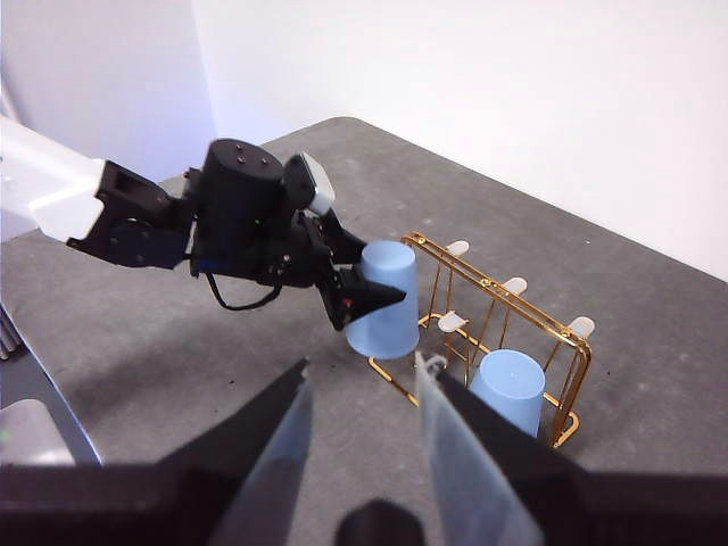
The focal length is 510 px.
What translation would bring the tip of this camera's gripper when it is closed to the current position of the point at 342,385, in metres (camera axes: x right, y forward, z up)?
(-0.037, 0.489, -0.106)

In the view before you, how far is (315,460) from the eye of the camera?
53.8 centimetres

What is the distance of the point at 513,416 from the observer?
43.7 cm

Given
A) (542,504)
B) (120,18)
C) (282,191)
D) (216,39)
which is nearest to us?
(542,504)

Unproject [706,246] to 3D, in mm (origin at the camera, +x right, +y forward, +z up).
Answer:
(493, 762, 37)

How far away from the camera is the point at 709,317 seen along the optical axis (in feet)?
2.301

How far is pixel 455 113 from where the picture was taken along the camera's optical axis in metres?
0.969

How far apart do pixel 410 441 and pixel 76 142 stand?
1.256 m

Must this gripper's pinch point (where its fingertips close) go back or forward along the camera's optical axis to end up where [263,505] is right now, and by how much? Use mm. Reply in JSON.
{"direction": "back", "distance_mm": 36}

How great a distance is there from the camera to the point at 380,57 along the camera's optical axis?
1.029 meters

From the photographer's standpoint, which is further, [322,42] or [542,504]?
[322,42]

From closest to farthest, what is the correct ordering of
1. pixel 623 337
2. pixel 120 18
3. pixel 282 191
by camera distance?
1. pixel 282 191
2. pixel 623 337
3. pixel 120 18

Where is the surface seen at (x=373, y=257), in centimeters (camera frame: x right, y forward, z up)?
(0.0, 46.6, 1.2)

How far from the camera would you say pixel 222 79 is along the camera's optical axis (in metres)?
1.490

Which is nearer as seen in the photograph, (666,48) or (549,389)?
(549,389)

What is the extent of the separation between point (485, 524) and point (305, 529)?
0.457 m

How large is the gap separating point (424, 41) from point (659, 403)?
27.85 inches

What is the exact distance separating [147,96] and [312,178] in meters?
1.226

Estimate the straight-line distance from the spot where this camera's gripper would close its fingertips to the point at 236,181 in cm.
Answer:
29.1

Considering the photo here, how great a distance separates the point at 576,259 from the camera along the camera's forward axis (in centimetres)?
79.2

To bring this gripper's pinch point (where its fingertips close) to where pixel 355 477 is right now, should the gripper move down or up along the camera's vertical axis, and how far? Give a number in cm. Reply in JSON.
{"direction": "down", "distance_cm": 18.1}

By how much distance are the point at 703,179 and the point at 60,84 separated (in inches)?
53.97

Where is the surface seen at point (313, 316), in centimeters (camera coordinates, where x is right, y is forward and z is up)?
(-8.1, 69.5, -6.2)

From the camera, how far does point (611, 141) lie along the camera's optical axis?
790 millimetres

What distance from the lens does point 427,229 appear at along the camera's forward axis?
0.847 m

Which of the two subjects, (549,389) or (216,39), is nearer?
(549,389)

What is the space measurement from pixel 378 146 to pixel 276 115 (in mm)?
444
